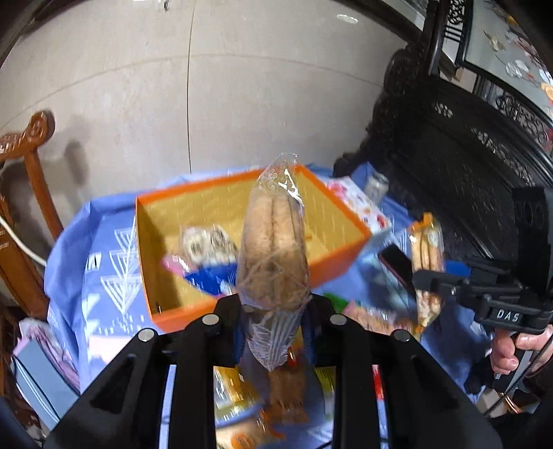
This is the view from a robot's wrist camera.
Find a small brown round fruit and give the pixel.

Small brown round fruit not visible

Is the spot at pixel (365, 248) more distant from the camera than 290 millimetres?

Yes

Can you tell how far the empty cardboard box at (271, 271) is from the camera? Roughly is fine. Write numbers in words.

No empty cardboard box visible

what depth is the orange box at (180, 314) at
Roughly is fine. Write numbers in words.

One hundred ninety-two millimetres

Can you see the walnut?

No

